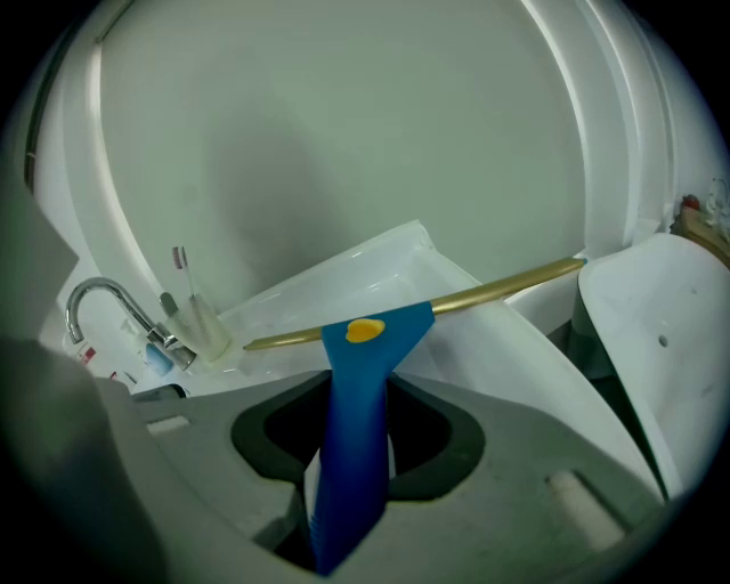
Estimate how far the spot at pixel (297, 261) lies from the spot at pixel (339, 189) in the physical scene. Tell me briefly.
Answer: Roughly 17.6 cm in a straight line.
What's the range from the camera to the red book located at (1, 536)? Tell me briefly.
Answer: There isn't a red book in this view.
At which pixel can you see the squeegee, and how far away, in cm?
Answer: (363, 341), 11.3 cm
